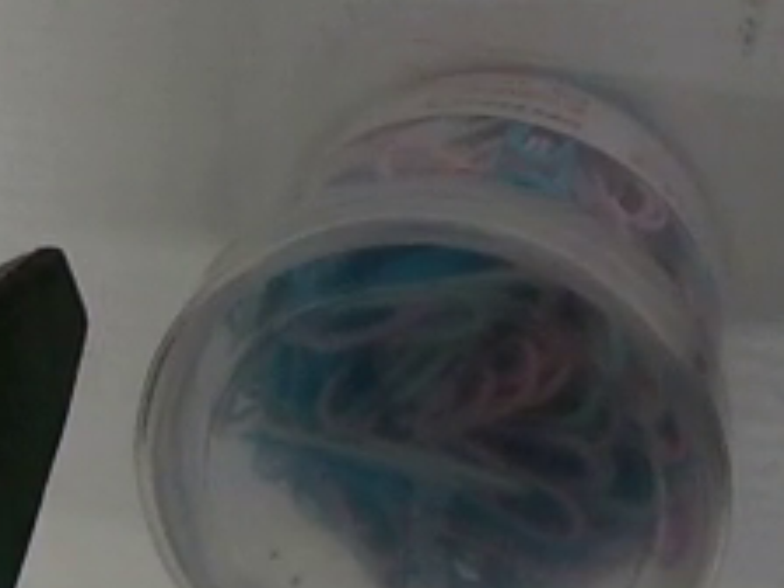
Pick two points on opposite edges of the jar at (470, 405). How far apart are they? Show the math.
Real span ≈ 6.0 cm
Edges: (138, 439), (719, 381)
Apparent span = √((719 - 138)² + (439 - 381)²) = 584 px
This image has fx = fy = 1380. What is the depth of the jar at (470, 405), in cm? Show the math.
Depth = focal length × real span / apparent span = 1380 × 6.0 / 584 = 14.2 cm
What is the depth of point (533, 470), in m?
0.135
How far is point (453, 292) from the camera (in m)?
0.132
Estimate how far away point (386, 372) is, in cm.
13.6
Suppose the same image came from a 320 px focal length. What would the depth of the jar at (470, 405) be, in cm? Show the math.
Depth = focal length × real span / apparent span = 320 × 6.0 / 584 = 3.3 cm
